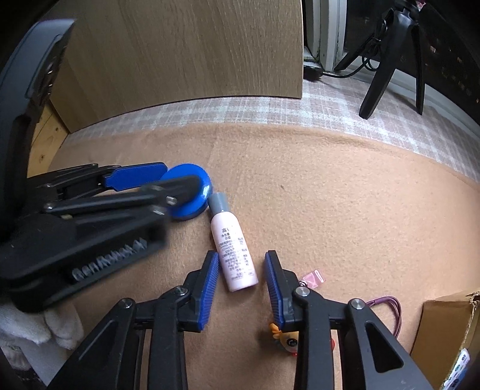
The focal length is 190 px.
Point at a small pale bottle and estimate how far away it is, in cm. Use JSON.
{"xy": [234, 255], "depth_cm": 11.9}
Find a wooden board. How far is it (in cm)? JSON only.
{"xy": [125, 70], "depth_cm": 17.5}
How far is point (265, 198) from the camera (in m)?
0.14
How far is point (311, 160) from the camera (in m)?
0.15
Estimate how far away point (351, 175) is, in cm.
13.9
